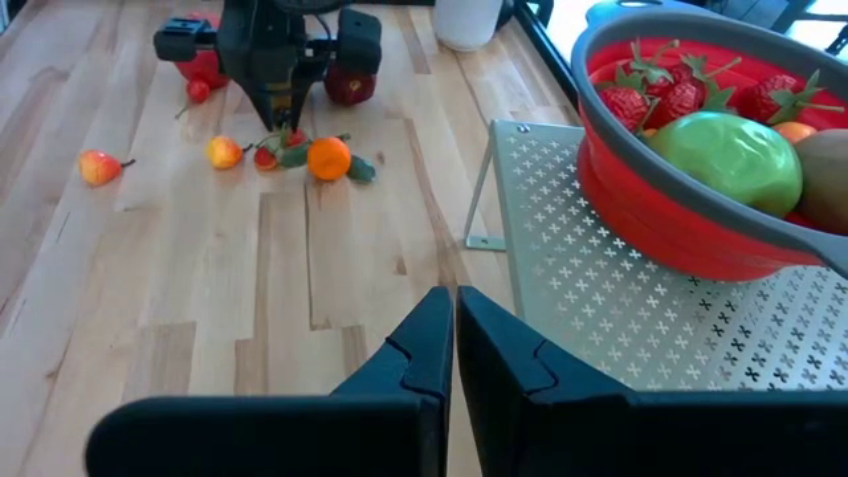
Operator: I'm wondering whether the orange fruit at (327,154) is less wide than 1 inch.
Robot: Nope
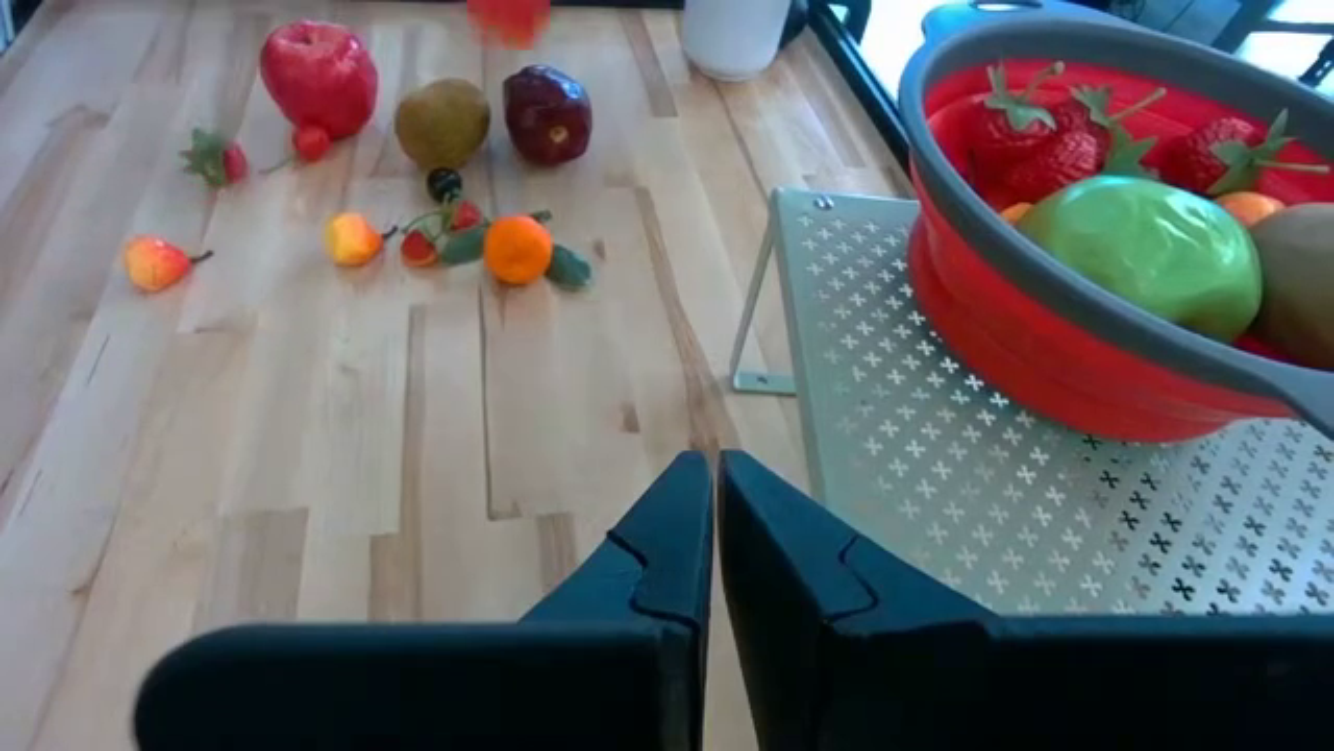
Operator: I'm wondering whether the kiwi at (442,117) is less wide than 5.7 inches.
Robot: Yep
